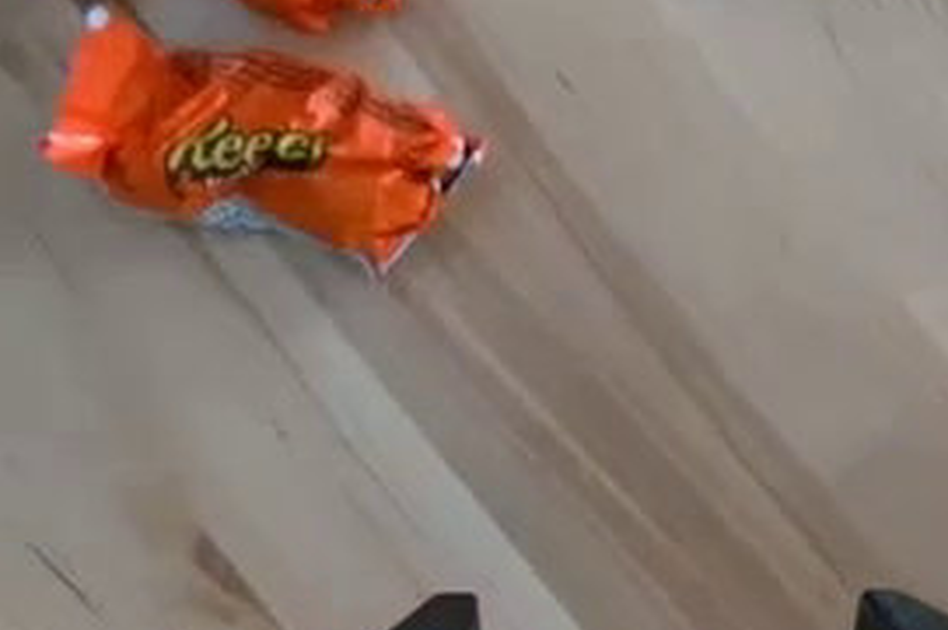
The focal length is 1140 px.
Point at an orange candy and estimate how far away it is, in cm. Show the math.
Pixel: (232, 141)
Edge pixels: (63, 92), (446, 193)
Size in the image = sqrt((446 - 63)**2 + (193 - 92)**2) = 396 px
Physical size ~ 7.1 cm
Distance from the camera = focal length * physical size / size in the image = 1140 * 7.1 / 396 = 20.4 cm
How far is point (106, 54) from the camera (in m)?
0.20
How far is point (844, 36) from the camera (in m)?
0.22
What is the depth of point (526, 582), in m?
0.22
